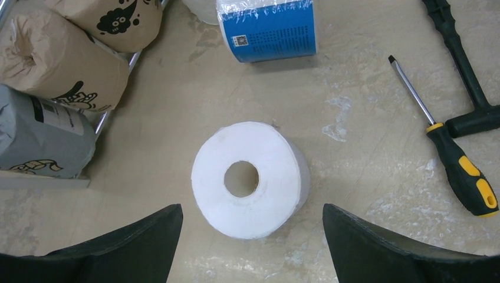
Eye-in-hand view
Operator: Verify: width of the white roll located at [245, 217] > 4 cm? (Y/N)
Robot: Y.
Operator: Length of the straight line joining the white roll located at [245, 217] and the yellow-black screwdriver located at [469, 184] in cm?
Robot: Approx. 22.4 cm.
